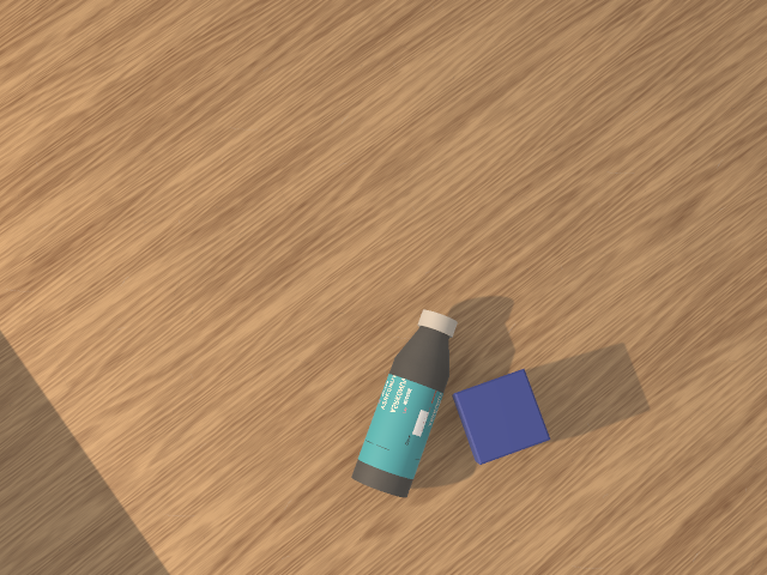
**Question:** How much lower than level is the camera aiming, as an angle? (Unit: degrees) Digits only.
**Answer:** 80

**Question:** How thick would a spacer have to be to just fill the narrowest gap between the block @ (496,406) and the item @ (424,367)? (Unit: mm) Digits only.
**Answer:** 7

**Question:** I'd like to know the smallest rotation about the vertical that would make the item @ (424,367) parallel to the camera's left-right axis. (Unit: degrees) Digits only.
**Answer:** 70

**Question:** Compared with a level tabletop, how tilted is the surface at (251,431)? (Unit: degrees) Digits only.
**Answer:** 0

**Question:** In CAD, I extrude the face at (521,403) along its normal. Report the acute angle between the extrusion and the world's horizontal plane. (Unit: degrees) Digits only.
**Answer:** 90

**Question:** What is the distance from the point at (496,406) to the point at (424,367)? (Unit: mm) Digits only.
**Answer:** 63

